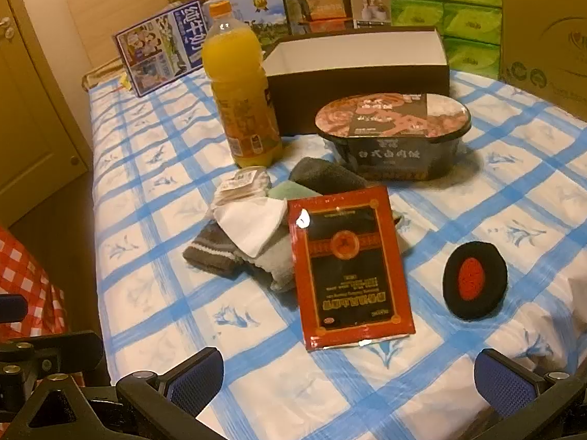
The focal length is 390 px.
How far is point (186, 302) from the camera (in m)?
0.438
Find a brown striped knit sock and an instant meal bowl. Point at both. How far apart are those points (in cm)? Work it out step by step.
Brown striped knit sock: at (212, 251), depth ~ 46.5 cm
Instant meal bowl: at (391, 134), depth ~ 46.5 cm
Offset across the image ~ 26.6 cm
Depth offset = 46.5 - 46.5 = 0.0 cm
Total distance = sqrt(offset across the image**2 + depth offset**2) = sqrt(26.6**2 + 0.0**2) = 26.6 cm
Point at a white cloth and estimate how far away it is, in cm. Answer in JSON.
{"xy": [251, 222], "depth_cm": 41.3}
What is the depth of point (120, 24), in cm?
134.9
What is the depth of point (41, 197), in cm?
164.6
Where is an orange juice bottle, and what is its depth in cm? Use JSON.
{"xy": [241, 88], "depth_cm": 50.6}
